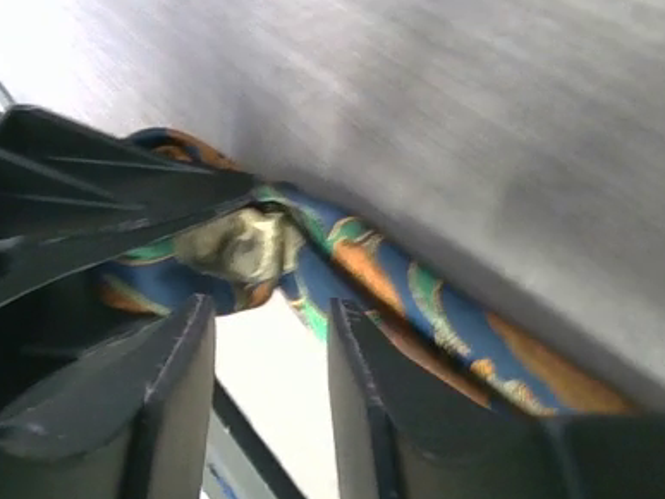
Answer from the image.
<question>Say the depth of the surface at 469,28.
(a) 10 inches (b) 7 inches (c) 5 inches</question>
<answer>c</answer>
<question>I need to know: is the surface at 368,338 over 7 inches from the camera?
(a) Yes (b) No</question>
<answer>b</answer>
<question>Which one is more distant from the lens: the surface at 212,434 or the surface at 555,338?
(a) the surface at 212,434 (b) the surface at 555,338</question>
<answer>a</answer>
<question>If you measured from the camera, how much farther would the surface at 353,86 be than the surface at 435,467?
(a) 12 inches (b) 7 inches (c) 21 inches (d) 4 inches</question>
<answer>d</answer>
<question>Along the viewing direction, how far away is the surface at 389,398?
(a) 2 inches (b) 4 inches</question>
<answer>b</answer>
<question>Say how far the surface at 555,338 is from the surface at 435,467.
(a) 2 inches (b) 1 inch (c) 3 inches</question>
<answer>c</answer>
